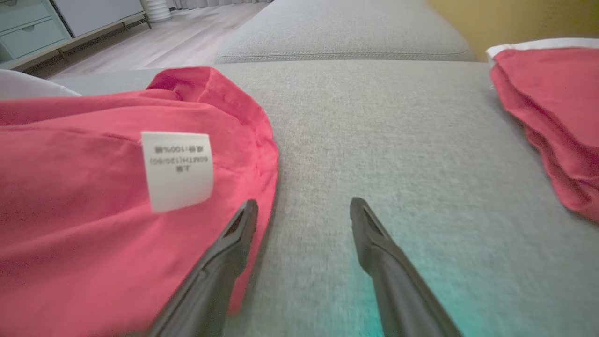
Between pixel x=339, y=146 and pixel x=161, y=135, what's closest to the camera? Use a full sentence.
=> Between pixel x=161, y=135 and pixel x=339, y=146, the nearer to the camera turns out to be pixel x=161, y=135.
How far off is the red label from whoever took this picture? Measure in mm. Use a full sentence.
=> I don't see any red label in this image.
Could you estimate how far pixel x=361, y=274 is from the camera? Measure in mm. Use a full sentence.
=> The distance between the lens and pixel x=361, y=274 is 99 mm.
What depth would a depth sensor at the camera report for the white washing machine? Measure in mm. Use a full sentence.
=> I can't tell, because I don't see any white washing machine.
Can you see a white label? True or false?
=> true
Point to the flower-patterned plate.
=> No flower-patterned plate in view, so I can't say.
